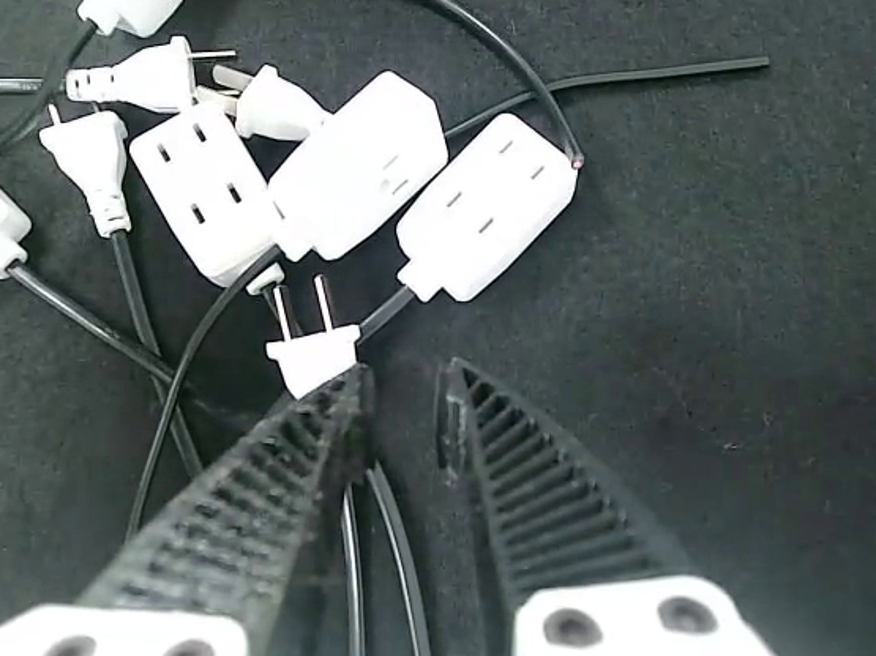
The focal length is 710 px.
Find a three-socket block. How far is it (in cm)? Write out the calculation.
Pixel: (207, 186)
Opposite edges: (169, 120), (251, 264)
Apparent size = sqrt((251 - 169)**2 + (264 - 120)**2) = 166 px
Actual size ~ 5.1 cm
Distance from the camera = focal length * actual size / apparent size = 710 * 5.1 / 166 = 21.8 cm
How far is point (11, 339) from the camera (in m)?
0.222
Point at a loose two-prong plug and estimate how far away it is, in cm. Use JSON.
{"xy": [311, 344], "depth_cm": 19.2}
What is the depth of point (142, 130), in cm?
23.5
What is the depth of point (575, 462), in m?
0.103
